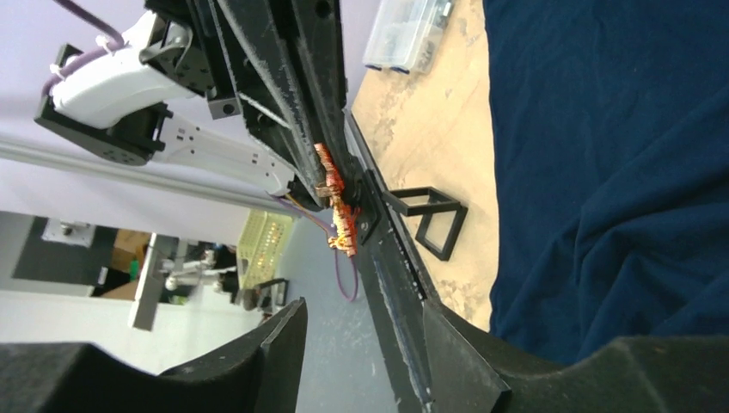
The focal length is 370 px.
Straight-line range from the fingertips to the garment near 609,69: 0.294 meters.
